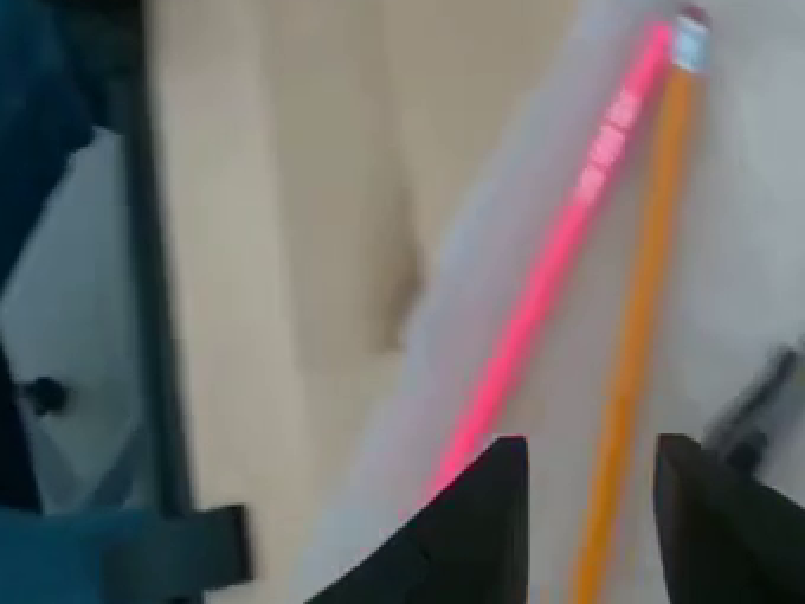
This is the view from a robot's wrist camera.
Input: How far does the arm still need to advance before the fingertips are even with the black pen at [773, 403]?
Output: 7.7 cm.
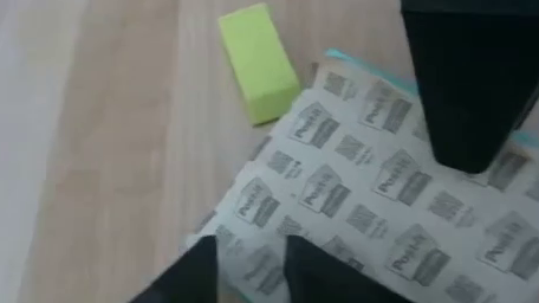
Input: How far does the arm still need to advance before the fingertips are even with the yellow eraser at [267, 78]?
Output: 3.7 cm.
